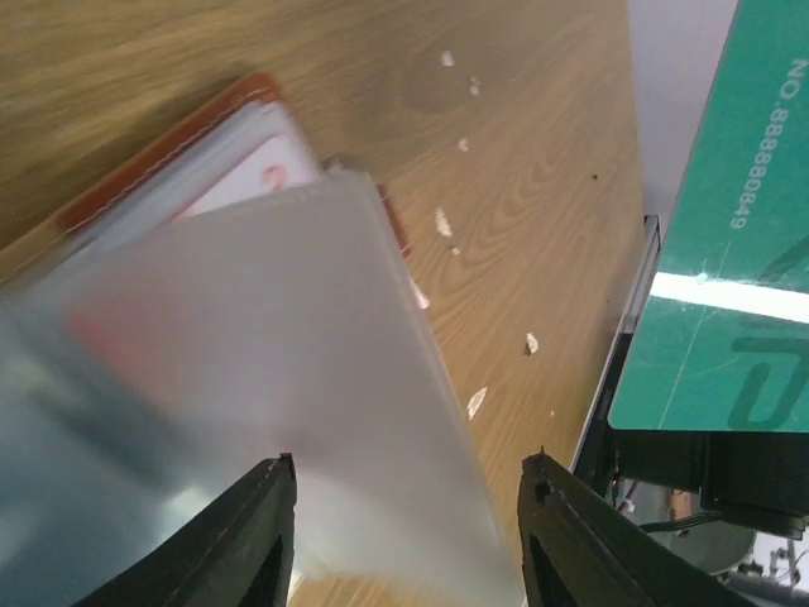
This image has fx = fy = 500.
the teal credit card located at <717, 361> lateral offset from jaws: Right by 62 mm
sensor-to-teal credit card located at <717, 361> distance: 98 mm
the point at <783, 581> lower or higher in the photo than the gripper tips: Lower
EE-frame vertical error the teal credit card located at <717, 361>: Up by 20 mm
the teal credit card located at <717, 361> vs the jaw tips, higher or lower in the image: Higher
